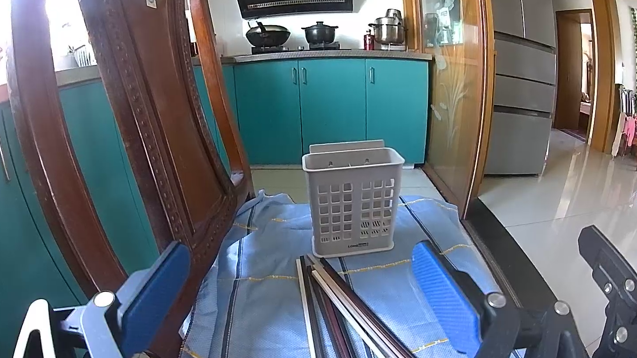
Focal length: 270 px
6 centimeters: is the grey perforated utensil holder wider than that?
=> Yep.
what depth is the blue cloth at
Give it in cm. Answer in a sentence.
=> In camera coordinates, the blue cloth has a depth of 29.3 centimeters.
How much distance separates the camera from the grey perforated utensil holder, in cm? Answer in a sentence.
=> Judging by eye, the grey perforated utensil holder is 37.8 centimeters from the camera.
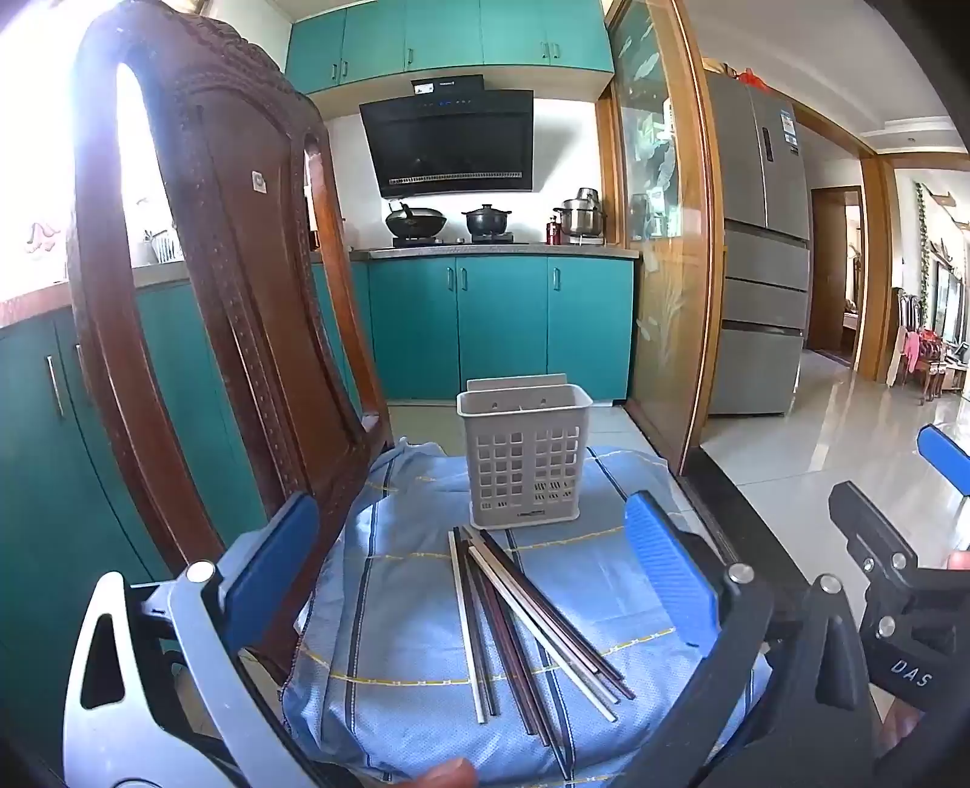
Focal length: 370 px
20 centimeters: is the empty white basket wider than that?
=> Nope.
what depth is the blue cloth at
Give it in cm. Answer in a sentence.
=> In camera coordinates, the blue cloth has a depth of 32.4 centimeters.
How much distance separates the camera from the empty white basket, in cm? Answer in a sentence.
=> Judging by eye, the empty white basket is 39.1 centimeters from the camera.
